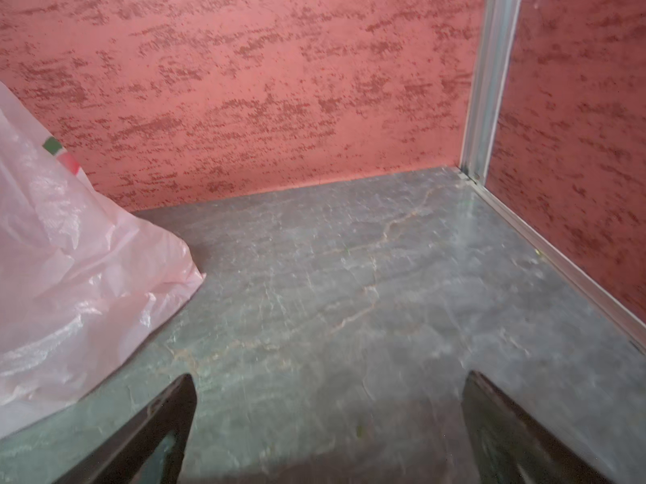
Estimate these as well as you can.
1. Distance, point (303, 124) to point (103, 437)?
a: 10.7 centimetres
b: 21.1 centimetres
c: 5.4 centimetres
d: 41.9 centimetres
d
2. How much depth separates point (490, 291) from point (279, 203)?
a: 10.1 centimetres
b: 18.9 centimetres
c: 2.8 centimetres
d: 5.3 centimetres
b
3. Could you estimate how far point (103, 437) is from the camera?
a: 19.7 centimetres
b: 8.6 centimetres
c: 13.0 centimetres
a
4. Depth to point (28, 100), please.
a: 6.2 centimetres
b: 11.7 centimetres
c: 22.0 centimetres
d: 41.2 centimetres
d
5. When you look at this picture and think about how far things are from the camera, which would you say is nearer, point (303, 124) or point (503, 421)?
a: point (503, 421)
b: point (303, 124)
a
6. Between point (279, 203) and point (159, 121), how far is it?
a: 23.0 centimetres
b: 43.3 centimetres
a
